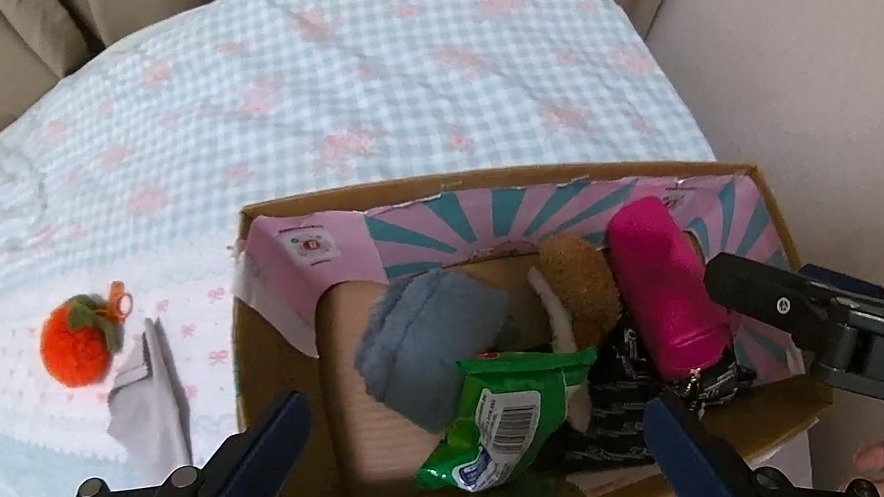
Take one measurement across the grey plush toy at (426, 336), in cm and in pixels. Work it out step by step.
Real span ≈ 7.8 cm
Opposite edges: (388, 406), (461, 274)
Span in pixels = √((461 − 388)² + (406 − 274)²) = 151 px
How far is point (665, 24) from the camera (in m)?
0.509
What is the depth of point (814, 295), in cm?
8.4
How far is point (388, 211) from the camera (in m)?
0.190
